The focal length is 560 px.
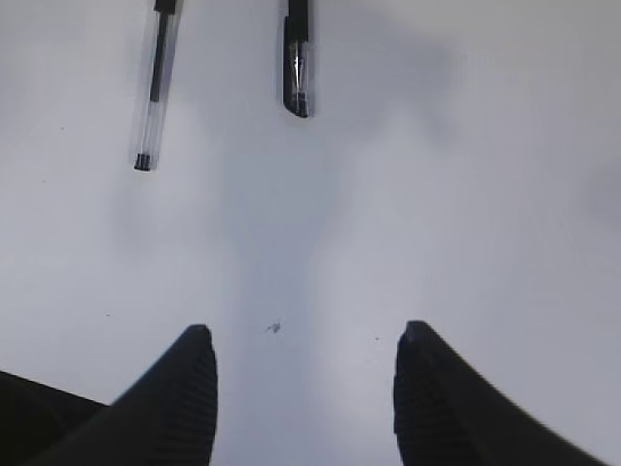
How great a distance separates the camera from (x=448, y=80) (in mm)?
289

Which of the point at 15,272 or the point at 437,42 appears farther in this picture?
the point at 15,272

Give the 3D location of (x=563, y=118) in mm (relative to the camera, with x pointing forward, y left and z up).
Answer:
(288, -130, 59)

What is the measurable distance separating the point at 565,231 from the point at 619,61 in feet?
0.292

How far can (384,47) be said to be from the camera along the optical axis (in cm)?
28.8

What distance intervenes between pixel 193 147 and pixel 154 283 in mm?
78

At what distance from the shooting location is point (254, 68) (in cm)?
29.3

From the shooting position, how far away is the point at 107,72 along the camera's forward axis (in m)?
0.296

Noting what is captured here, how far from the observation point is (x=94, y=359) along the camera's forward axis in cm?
31.6

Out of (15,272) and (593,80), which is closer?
(593,80)

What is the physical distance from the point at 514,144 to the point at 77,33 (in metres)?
0.236

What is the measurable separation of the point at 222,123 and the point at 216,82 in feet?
0.070

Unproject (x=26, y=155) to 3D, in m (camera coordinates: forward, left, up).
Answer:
(0.304, 0.154, 0.042)

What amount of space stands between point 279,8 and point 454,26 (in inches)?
3.56

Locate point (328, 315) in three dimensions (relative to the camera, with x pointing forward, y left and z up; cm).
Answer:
(30.6, -1.0, -4.5)

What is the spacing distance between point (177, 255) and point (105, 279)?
43 millimetres

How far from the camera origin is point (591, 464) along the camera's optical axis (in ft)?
0.231

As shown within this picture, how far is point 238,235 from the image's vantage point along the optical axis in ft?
0.996

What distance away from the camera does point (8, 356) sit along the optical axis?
0.319 metres

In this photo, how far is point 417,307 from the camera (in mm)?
303

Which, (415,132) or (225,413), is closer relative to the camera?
(415,132)
